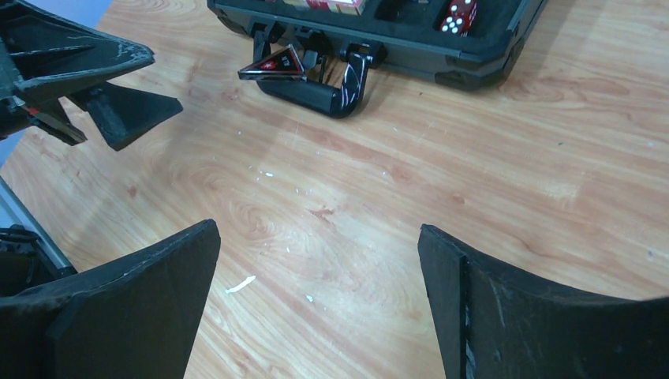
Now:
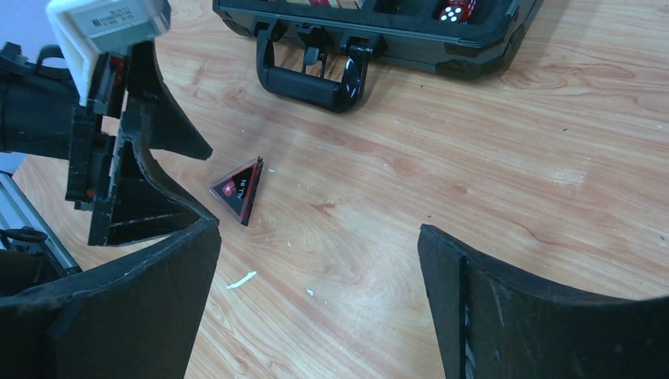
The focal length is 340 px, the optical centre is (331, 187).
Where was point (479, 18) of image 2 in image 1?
[479, 30]
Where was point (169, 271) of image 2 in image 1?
on the gripper
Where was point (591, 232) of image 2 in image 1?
[583, 246]
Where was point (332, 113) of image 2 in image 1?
[330, 118]
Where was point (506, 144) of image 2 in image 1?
[503, 155]
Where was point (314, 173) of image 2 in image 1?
[312, 178]
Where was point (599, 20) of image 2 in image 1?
[596, 33]
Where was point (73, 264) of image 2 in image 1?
[67, 264]
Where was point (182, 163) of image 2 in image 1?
[177, 164]
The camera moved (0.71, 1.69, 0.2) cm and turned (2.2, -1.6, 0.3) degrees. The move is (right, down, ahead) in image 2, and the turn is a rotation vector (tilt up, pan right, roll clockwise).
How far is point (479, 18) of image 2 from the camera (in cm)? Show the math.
In image 1: (479, 30)
Lens distortion: small
Corrected for the turn = (479, 30) rotated by (-2.2, 1.6, -0.3) degrees = (487, 43)
Parallax in y = 43 - 18 = 25 px
Pixels from centre = 43 - 187 = -144 px
Depth = (focal length * move down - pixels from centre * move ahead) / parallax = (340 * 1.69 - (-144) * 0.2) / 25 = (574.6 - (-28.8)) / 25 = 603.4 / 25 = 24.1 cm
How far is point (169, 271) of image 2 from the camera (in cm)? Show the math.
In image 1: it moves with the camera, so can't triangulate
Depth by eye ~ 10.4 cm
